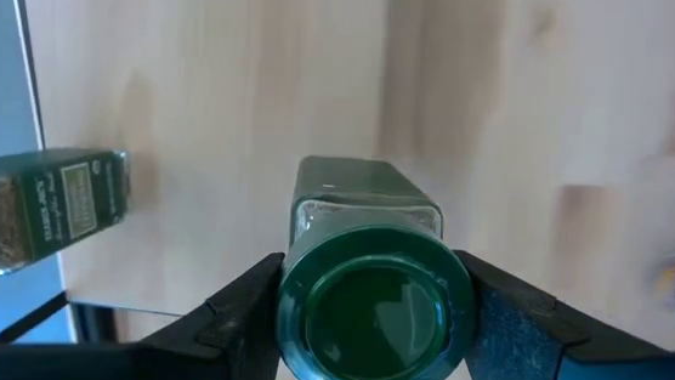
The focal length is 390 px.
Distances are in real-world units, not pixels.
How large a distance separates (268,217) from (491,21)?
0.167 meters

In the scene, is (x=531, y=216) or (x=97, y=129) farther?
(x=531, y=216)

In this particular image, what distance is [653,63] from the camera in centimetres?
21.6

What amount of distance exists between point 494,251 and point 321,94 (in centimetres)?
15.1

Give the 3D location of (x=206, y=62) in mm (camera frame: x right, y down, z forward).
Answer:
(-68, -66, 205)

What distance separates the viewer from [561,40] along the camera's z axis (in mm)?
220

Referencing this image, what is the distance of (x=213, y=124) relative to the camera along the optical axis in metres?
0.213

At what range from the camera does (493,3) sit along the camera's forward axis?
0.220 metres

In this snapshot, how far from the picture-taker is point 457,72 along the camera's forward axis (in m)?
0.231

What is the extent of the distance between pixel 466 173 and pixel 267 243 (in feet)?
0.422

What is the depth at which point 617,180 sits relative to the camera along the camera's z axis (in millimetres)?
233

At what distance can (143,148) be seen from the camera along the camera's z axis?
22.2 cm

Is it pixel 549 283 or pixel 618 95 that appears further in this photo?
pixel 549 283

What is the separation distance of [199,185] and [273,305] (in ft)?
0.545

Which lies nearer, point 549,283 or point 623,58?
point 623,58

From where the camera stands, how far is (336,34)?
0.194 meters

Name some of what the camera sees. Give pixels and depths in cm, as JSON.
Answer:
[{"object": "green-lidded spice jar", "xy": [372, 307], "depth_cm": 8.2}]

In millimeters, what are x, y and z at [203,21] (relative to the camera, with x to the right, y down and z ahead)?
(-68, -85, 200)
